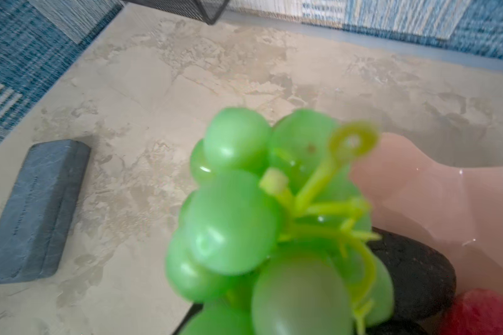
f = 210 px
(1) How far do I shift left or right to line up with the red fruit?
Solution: Right by 120 mm
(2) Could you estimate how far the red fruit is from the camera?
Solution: 117 mm
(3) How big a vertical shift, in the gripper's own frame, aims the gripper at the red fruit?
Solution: Down by 42 mm
